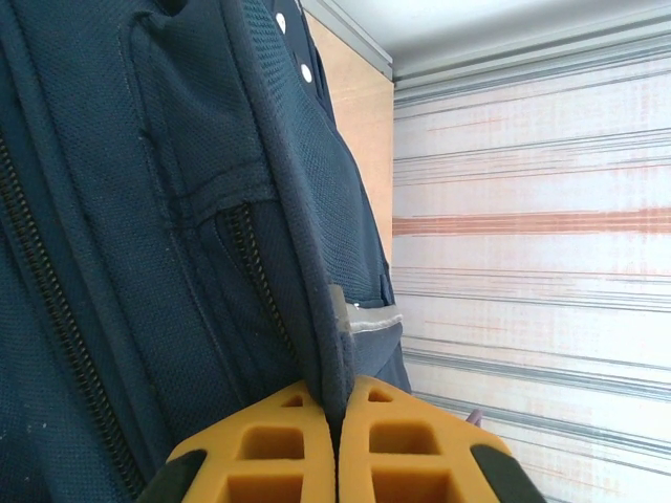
Would pixel 525,266 be more than 40 cm from the camera in this shot?
a: No b: Yes
Answer: b
Checking: how far is pixel 87,256 from my camera right now?
a: 2.1 cm b: 4.2 cm c: 8.5 cm
Answer: c
Is pixel 492,252 in excess of 30 cm from the lens?
a: Yes b: No
Answer: a
How far is pixel 275,144 from where the picture was taken?
a: 10.8 cm b: 7.4 cm
Answer: b
What distance is pixel 216,413 from the camera at?
a: 8.4 cm b: 5.3 cm c: 13.4 cm
Answer: a
So how far away from us is pixel 560,468 in this picture?
a: 27.8 cm b: 13.3 cm c: 58.2 cm d: 6.3 cm
Answer: c
what depth is pixel 584,319 at
a: 163.3 cm b: 56.7 cm c: 96.2 cm
Answer: b
